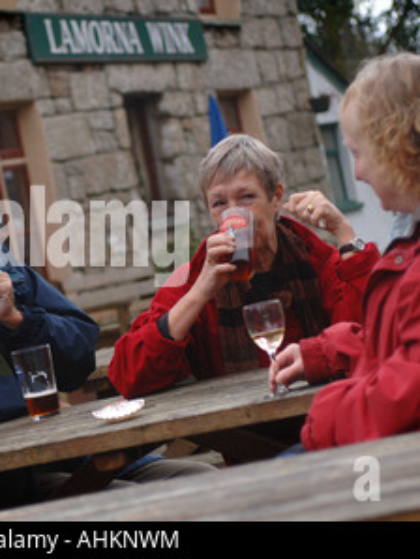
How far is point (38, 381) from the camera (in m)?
3.078
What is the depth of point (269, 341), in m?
2.801
